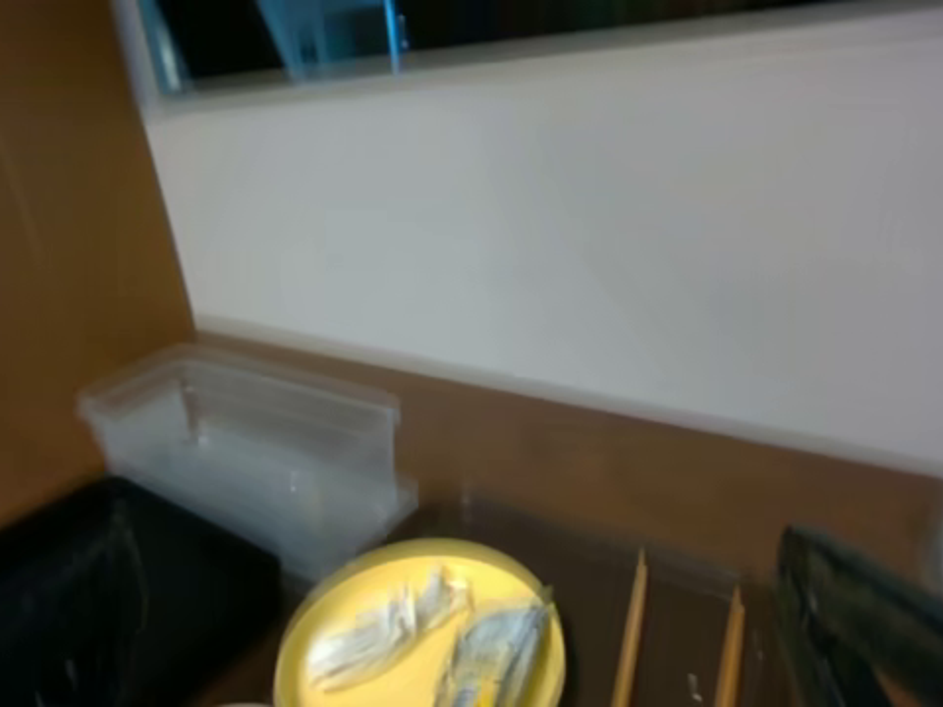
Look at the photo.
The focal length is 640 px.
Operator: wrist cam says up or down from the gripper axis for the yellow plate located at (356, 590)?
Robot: down
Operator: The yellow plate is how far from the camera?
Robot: 18.6 in
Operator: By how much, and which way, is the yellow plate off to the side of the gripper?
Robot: 2.6 in to the left
